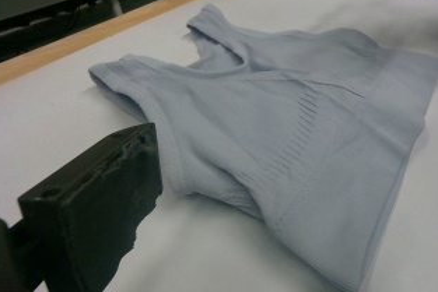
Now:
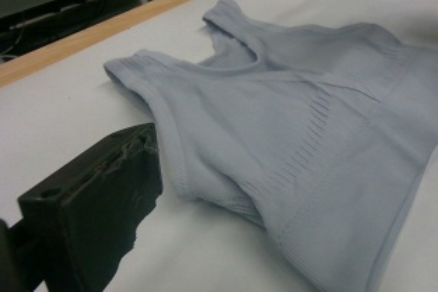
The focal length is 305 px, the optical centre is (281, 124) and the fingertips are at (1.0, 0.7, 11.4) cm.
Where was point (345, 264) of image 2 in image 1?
[341, 246]
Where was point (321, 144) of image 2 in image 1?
[311, 138]
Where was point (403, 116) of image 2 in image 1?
[386, 110]
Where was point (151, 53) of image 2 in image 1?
[138, 58]
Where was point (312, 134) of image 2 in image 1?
[302, 129]
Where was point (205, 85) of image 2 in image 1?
[195, 86]
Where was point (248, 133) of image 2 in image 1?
[240, 129]
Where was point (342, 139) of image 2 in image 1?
[330, 132]
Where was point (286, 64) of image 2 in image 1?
[272, 66]
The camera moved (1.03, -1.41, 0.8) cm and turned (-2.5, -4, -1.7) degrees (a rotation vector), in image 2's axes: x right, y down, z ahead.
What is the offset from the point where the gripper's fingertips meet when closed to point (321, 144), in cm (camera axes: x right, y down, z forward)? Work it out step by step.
Same point in image 1: (311, 138)
Lens distortion: small
With the camera's turn undone = (311, 138) rotated by (2.5, 4, 1.7) degrees = (332, 126)
Disparity in y = 126 − 144 = -18 px
Pixels from centre = 126 − 124 = 2 px
Depth = (focal length × move down − pixels from centre × move ahead) ÷ disparity = (305 × (-1.41) − 2 × 0.8) ÷ (-18) = (-430.05 − 1.6) ÷ (-18) = -431.65 ÷ (-18) = 24.0 cm
Right of the camera = (x − centre x) × depth ÷ focal length = (321 − 281) × 24.0 ÷ 305 = 3.1 cm
Down from the camera = (y − centre y) × depth ÷ focal length = (144 − 124) × 24.0 ÷ 305 = 1.6 cm
Offset = (right, down, depth) − fingertips = (3.1, 1.6, 24.0) − (1.0, 0.7, 11.4) = (2.1, 0.9, 12.6) cm
Would closing now pinch that exact spot? no
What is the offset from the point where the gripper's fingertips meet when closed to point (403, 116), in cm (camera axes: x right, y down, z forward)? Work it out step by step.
Same point in image 1: (386, 110)
Lens distortion: small
With the camera's turn undone = (386, 110) rotated by (2.5, 4, 1.7) degrees = (411, 100)
Disparity in y = 100 − 116 = -16 px
Pixels from centre = 100 − 124 = -24 px
Depth = (focal length × move down − pixels from centre × move ahead) ÷ disparity = (305 × (-1.41) − (-24) × 0.8) ÷ (-16) = (-430.05 − (-19.2)) ÷ (-16) = -410.85 ÷ (-16) = 25.7 cm
Right of the camera = (x − centre x) × depth ÷ focal length = (403 − 281) × 25.7 ÷ 305 = 10.3 cm
Down from the camera = (y − centre y) × depth ÷ focal length = (116 − 124) × 25.7 ÷ 305 = -0.7 cm
Offset = (right, down, depth) − fingertips = (10.3, -0.7, 25.7) − (1.0, 0.7, 11.4) = (9.3, -1.4, 14.3) cm
Would closing now pinch that exact spot? no
